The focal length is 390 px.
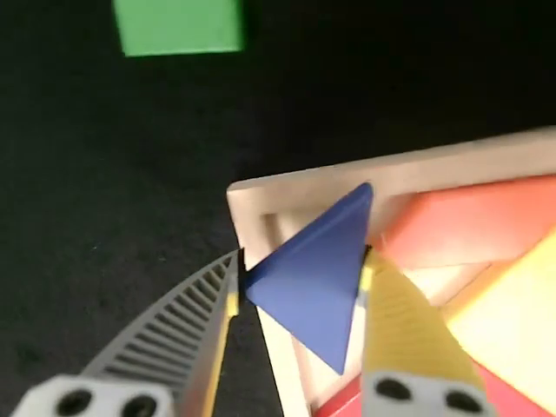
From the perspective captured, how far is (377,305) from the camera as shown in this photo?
99 mm

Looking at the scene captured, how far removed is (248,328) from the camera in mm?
161

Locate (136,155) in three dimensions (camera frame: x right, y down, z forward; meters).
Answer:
(-0.047, -0.017, 0.140)

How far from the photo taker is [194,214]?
146 mm

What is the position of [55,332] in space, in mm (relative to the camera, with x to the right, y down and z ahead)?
(-95, 57, 176)

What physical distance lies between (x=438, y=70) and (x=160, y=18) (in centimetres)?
8.1

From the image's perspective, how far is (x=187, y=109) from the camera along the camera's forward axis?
131mm

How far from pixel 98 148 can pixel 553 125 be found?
0.147 metres

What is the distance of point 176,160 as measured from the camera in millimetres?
139

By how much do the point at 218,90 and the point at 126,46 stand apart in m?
0.029

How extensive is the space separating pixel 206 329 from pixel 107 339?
10.2cm

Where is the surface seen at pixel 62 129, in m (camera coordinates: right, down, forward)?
(-0.073, -0.026, 0.140)

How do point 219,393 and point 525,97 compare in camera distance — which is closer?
point 525,97

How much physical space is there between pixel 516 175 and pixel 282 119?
0.237 ft

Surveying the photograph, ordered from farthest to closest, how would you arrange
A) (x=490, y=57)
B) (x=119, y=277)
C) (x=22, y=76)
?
(x=119, y=277) > (x=22, y=76) > (x=490, y=57)

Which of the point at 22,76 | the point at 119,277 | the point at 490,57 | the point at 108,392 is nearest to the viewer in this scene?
the point at 108,392

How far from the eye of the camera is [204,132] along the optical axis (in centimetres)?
13.4

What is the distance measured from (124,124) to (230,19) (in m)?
0.053

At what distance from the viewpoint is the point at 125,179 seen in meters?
0.144

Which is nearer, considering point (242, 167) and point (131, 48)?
point (131, 48)

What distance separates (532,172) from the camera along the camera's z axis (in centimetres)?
11.7

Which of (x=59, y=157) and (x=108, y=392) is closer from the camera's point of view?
(x=108, y=392)

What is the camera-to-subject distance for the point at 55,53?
5.11 inches
